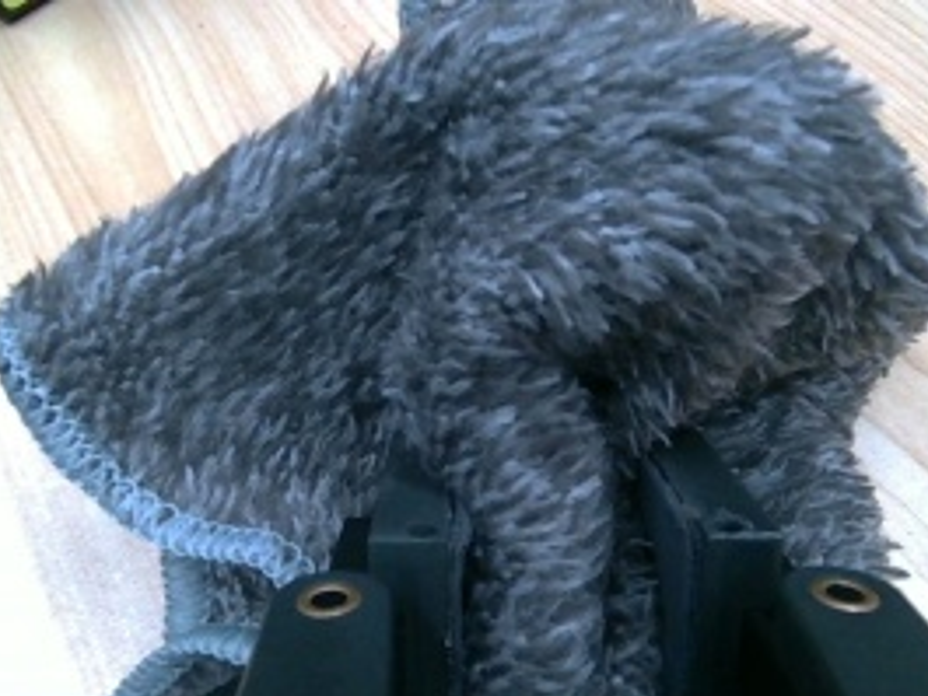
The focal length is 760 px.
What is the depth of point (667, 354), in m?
0.081
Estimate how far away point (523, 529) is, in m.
0.077
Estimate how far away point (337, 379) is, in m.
0.086
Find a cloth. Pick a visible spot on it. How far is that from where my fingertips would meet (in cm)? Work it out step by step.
Where the fingertips would meet: at (535, 463), depth ≈ 11.2 cm
Cloth: at (523, 264), depth ≈ 7.6 cm
Ahead = object depth − fingertip depth = 7.6 − 11.2 = -3.6 cm
Right of the fingertips ≈ -0.4 cm
Down from the fingertips ≈ -2.2 cm
Total distance = √(ahead² + right² + down²) = √((-3.6)² + (-0.4)² + (-2.2)²) = 4.2 cm
